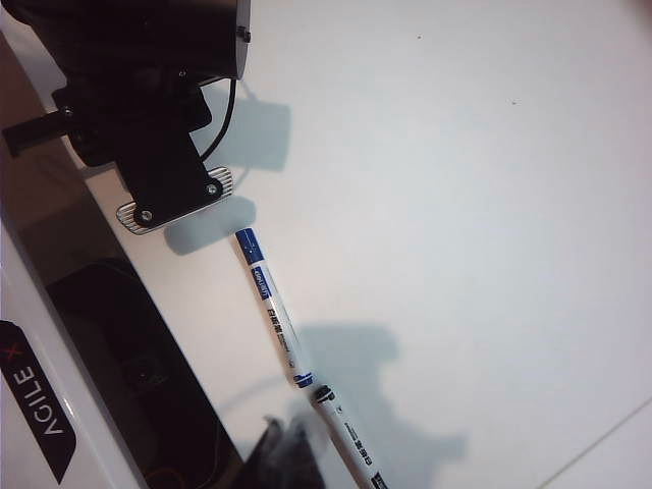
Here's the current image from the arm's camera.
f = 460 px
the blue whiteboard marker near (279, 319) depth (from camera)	393 millimetres
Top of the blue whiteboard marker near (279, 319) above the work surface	15 millimetres
